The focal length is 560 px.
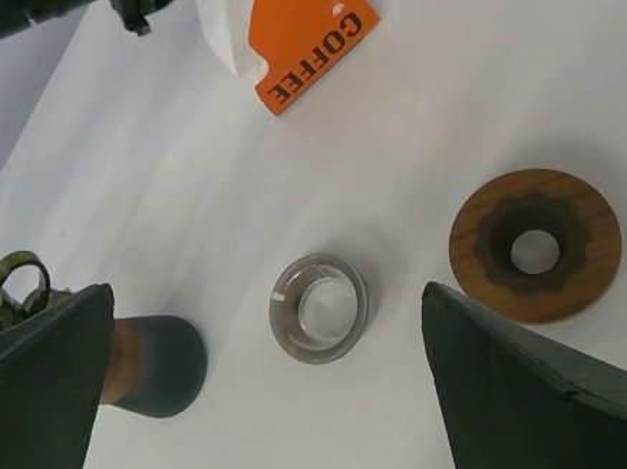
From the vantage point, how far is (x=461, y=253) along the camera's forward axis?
377 millimetres

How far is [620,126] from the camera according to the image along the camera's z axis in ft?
1.23

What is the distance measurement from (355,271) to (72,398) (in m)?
0.31

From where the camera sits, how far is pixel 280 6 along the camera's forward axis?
0.43m

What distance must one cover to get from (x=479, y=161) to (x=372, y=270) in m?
0.11

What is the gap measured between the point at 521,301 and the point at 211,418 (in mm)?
266

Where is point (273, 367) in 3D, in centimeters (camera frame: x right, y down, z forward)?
(-3.3, 10.7, 45.1)

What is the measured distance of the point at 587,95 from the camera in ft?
1.28

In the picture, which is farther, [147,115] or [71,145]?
[71,145]

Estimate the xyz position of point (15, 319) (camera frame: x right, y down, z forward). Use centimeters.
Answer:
(-18.0, 5.1, 32.5)

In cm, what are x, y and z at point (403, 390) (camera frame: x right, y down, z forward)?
(6.2, 10.9, 39.6)

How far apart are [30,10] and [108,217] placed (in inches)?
11.76

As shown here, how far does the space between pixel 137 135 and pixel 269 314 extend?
0.29m

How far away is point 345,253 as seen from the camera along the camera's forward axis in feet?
1.47

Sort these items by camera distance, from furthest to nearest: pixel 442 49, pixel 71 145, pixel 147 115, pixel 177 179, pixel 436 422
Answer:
1. pixel 71 145
2. pixel 147 115
3. pixel 177 179
4. pixel 442 49
5. pixel 436 422

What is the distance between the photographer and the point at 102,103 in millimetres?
663

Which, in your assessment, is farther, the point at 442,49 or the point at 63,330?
the point at 442,49

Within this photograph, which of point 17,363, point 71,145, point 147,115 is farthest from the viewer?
point 71,145

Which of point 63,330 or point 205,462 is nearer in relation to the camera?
point 63,330

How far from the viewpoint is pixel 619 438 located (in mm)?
68

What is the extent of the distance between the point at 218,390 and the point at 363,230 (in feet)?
0.60

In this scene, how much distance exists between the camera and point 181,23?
62.8 cm

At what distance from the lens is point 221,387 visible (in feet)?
1.54
